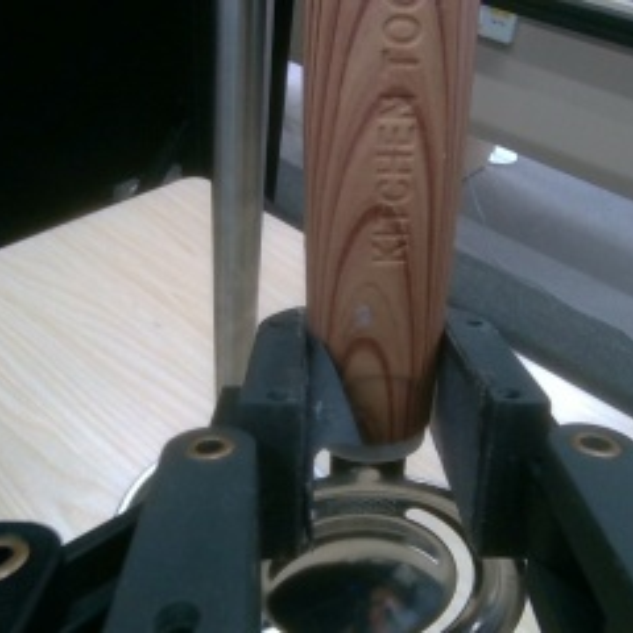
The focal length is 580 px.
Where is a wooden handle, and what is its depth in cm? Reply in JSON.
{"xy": [391, 199], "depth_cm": 8.5}
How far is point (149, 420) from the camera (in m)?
0.408
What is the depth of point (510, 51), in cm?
146.0
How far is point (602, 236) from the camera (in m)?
2.002
